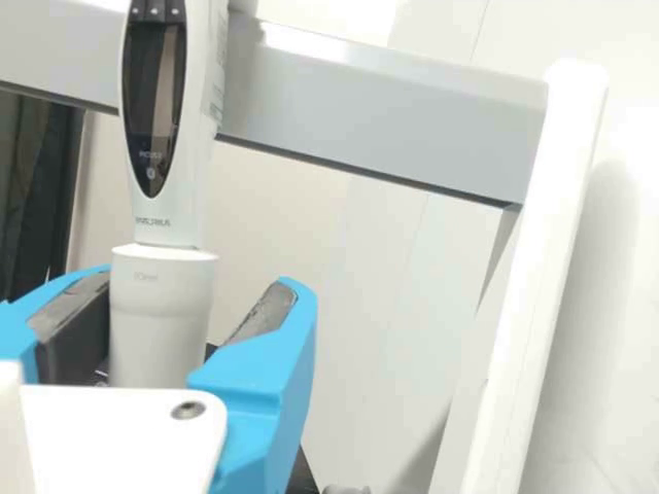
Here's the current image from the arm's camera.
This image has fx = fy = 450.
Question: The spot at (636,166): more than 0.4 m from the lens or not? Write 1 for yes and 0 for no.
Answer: 0

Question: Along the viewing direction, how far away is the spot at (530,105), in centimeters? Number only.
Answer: 17.6

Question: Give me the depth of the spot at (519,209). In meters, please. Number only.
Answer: 0.182

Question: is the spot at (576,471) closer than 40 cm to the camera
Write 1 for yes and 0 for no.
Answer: 1

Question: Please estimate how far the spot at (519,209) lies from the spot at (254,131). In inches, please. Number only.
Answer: 4.4

